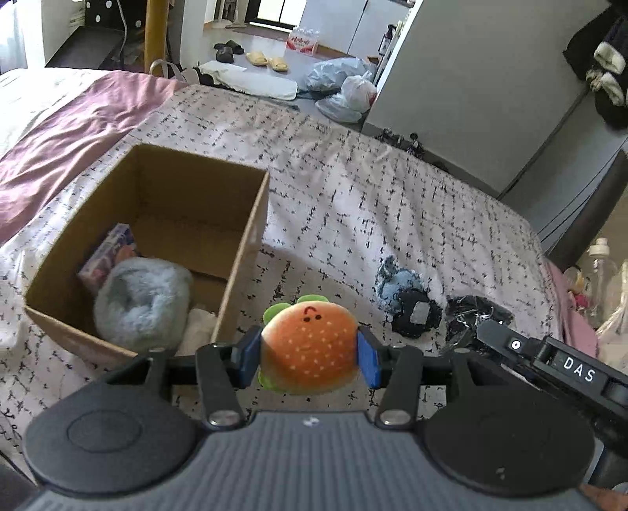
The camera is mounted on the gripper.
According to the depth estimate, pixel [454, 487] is 0.04 m from the camera.
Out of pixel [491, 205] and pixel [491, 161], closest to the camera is pixel [491, 205].
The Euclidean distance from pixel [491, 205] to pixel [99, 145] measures 0.74 m.
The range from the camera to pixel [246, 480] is 0.04 m.
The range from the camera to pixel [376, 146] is 0.51 m.
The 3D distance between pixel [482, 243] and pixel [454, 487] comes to 0.50 m.
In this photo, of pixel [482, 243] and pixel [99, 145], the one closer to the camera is pixel [99, 145].
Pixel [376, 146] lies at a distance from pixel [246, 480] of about 0.55 m.
